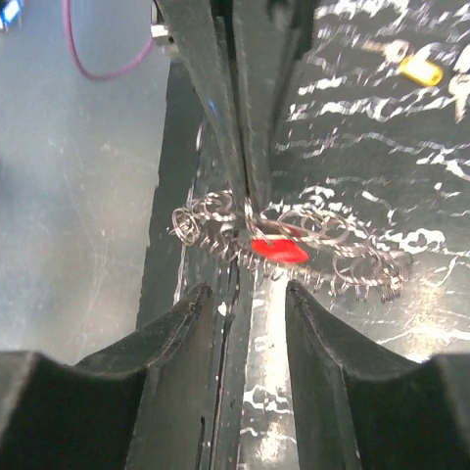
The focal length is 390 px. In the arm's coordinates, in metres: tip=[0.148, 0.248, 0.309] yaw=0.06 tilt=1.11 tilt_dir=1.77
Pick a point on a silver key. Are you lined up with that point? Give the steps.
Silver key: at (394, 51)
Going straight down, the gripper lands at: (322, 314)
Gap right in the image ≈ 0.099 m
Gap up in the image ≈ 0.306 m
Image right, in the arm's axes = (cos(yaw), sin(yaw)) = (cos(0.06), sin(0.06)) = (0.998, 0.060)
Image up, in the arm's axes = (-sin(yaw), cos(yaw)) = (-0.060, 0.998)
Move = gap right × image right + gap up × image up = 0.099 × (0.998, 0.060) + 0.306 × (-0.060, 0.998) = (0.080, 0.311) m
Target = tip + move = (0.148, 0.248) + (0.080, 0.311) = (0.228, 0.559) m
Distance to move = √(0.080² + 0.311²) = 0.321 m
Lined up (within 0.02 m)? 0.321 ≥ 0.02, so no
